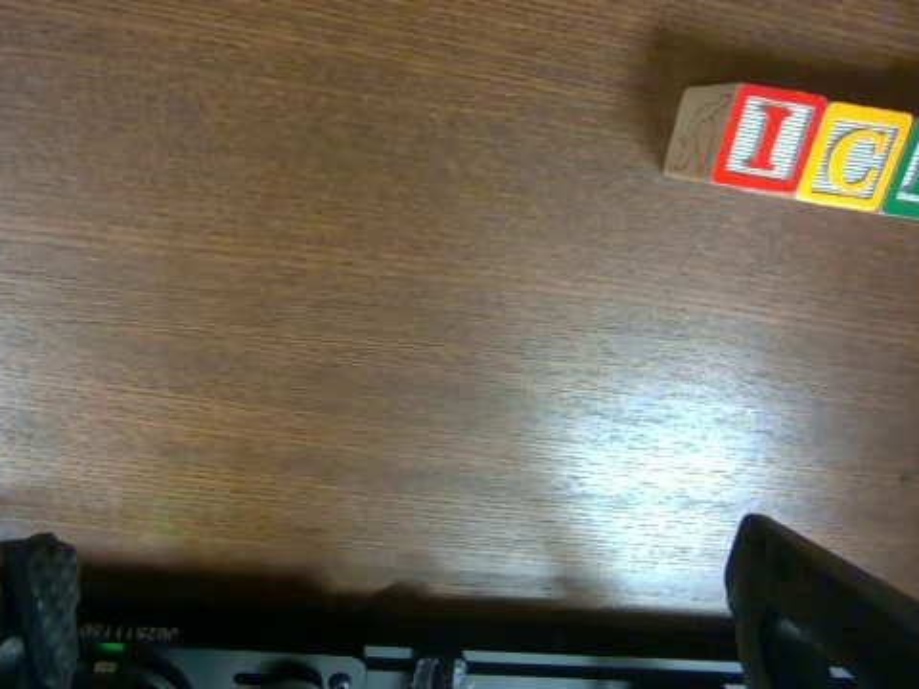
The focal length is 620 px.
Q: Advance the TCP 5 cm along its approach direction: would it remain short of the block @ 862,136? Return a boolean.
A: True
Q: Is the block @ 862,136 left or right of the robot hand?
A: right
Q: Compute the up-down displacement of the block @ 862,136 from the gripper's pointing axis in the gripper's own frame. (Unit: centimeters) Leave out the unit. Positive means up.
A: +4.7
